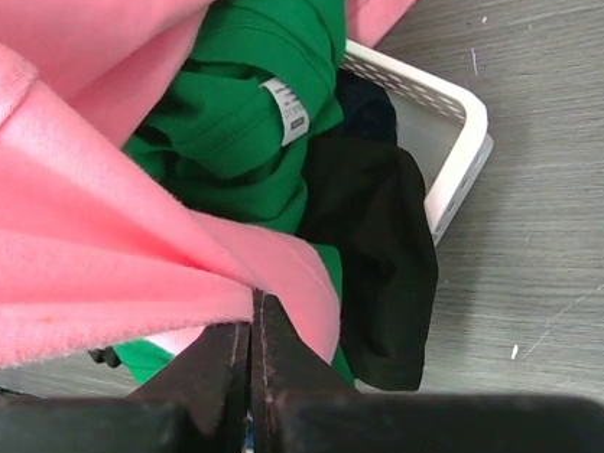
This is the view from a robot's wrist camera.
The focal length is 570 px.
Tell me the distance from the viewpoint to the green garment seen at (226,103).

23.9 cm.

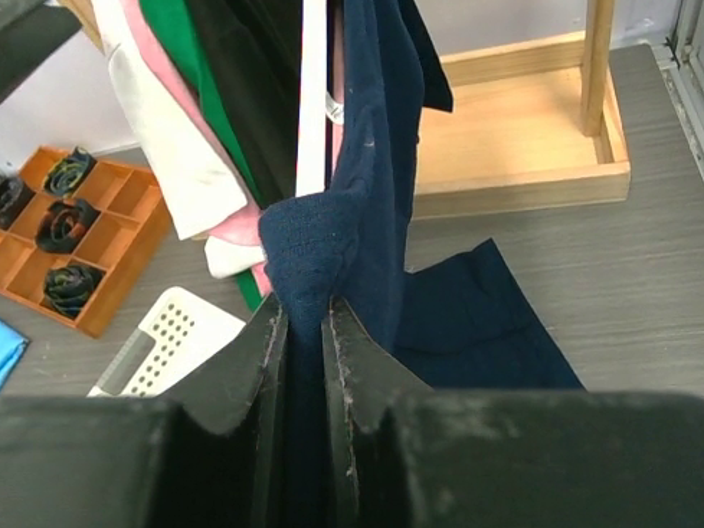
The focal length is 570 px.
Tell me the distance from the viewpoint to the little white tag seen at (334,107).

15.5 cm.

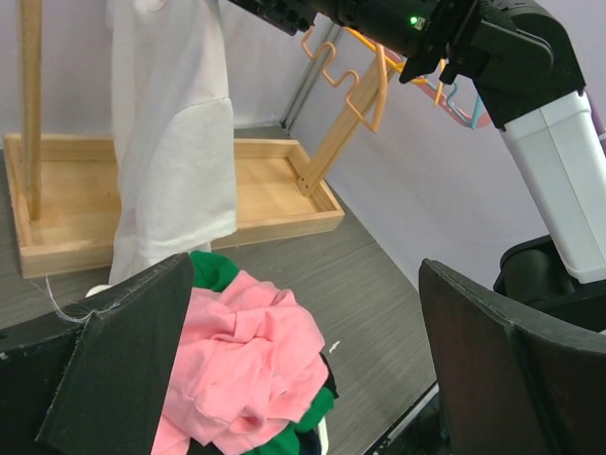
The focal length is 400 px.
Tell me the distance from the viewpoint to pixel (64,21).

59.6 cm.

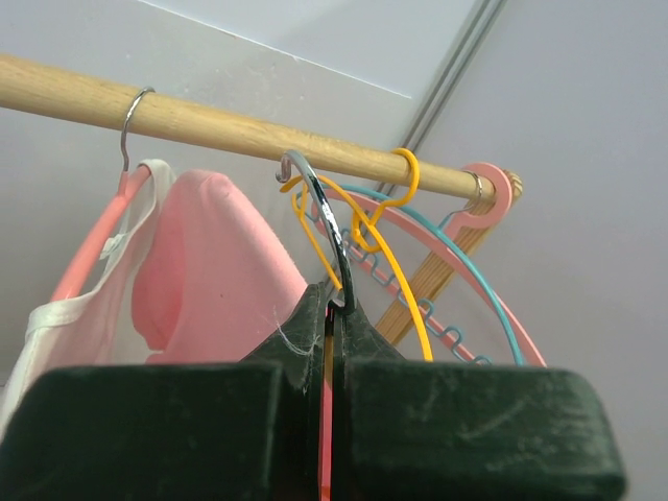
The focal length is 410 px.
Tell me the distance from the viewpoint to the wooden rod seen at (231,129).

28.4 cm.

